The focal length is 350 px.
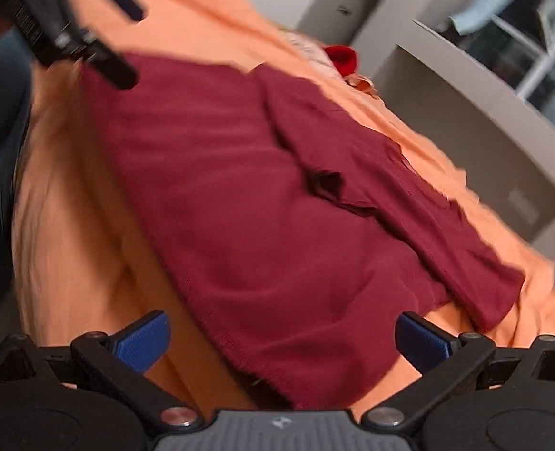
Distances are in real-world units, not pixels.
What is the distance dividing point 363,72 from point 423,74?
22.74 inches

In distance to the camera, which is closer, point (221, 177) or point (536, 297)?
point (221, 177)

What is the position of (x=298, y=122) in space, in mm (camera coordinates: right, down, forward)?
(26, -128, 423)

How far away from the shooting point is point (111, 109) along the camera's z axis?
0.265m

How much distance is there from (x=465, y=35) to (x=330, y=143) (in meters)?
2.055

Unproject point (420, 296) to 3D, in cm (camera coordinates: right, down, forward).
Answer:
(13.1, 6.5, 30.2)

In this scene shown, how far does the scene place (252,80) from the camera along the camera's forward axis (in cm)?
44.6

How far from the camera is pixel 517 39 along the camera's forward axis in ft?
6.092

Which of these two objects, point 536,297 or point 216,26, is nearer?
point 536,297

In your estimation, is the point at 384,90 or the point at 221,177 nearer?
the point at 221,177

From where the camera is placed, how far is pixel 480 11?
1690 millimetres

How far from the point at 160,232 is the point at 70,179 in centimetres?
15.2

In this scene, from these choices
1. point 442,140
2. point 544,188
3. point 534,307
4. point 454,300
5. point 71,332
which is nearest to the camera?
point 71,332

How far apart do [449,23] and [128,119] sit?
219.3cm

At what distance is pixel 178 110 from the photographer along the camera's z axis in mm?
288

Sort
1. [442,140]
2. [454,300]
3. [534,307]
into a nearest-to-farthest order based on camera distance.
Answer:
[454,300]
[534,307]
[442,140]

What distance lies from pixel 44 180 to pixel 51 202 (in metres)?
0.031

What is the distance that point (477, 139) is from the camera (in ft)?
6.713

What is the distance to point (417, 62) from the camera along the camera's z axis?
2077 mm

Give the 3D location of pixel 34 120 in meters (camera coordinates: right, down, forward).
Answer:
(-0.278, -0.121, 0.321)

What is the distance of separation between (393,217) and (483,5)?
227.7 centimetres

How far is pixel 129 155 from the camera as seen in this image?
0.245 meters

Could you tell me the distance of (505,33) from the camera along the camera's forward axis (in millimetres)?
1916
